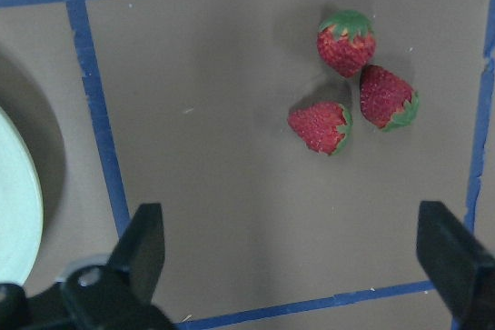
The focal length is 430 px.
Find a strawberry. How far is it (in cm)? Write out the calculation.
Position in the image: (390, 102)
Edge pixels: (360, 83), (412, 118)
Span in the image = √((412 - 360)² + (118 - 83)²) = 63 px
True span ≈ 3.6 cm
Distance from the camera = focal length · true span / span in the image = 430 · 3.6 / 63 = 24.6 cm
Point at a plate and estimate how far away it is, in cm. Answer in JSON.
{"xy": [2, 212], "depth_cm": 24.0}
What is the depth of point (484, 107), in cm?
27.6
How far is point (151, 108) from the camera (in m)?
0.245
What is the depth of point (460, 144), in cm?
28.3
